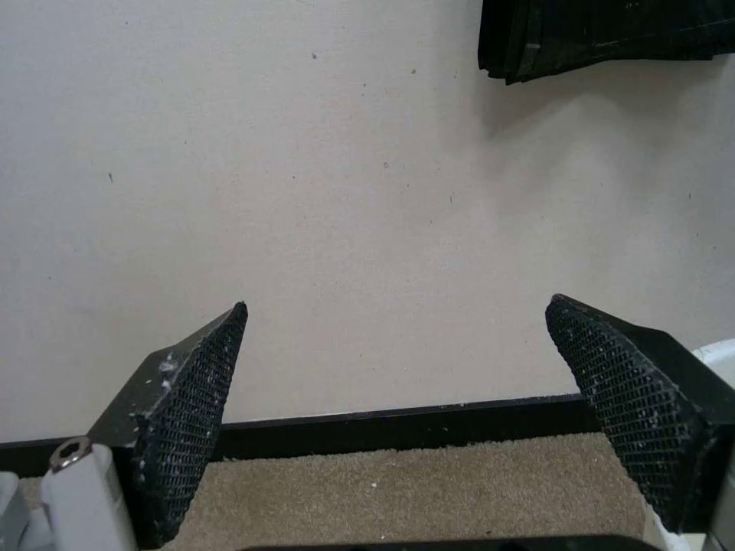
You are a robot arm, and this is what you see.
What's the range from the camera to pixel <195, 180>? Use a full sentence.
The camera is separated from pixel <195, 180> by 0.451 meters.

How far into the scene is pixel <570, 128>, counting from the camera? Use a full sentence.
The z-distance from the camera to pixel <570, 128> is 0.425 meters.

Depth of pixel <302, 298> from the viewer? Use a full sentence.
Along the camera's viewing axis, pixel <302, 298> is 0.502 meters out.

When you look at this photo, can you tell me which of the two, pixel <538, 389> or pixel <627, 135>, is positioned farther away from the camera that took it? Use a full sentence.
Out of pixel <538, 389> and pixel <627, 135>, the one further from the camera is pixel <538, 389>.

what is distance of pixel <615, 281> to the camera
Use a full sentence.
The distance from the camera to pixel <615, 281> is 0.488 meters.

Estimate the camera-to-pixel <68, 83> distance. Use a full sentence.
The estimated depth of pixel <68, 83> from the camera is 0.414 meters.

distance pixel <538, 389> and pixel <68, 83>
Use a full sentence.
The direct distance between pixel <538, 389> and pixel <68, 83> works out to 0.667 meters.

